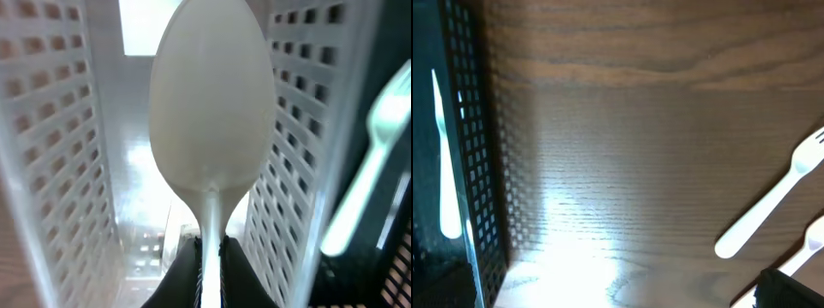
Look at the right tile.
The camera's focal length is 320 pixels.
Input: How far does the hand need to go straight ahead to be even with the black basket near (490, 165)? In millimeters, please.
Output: About 189 mm
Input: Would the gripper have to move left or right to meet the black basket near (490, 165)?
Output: Left
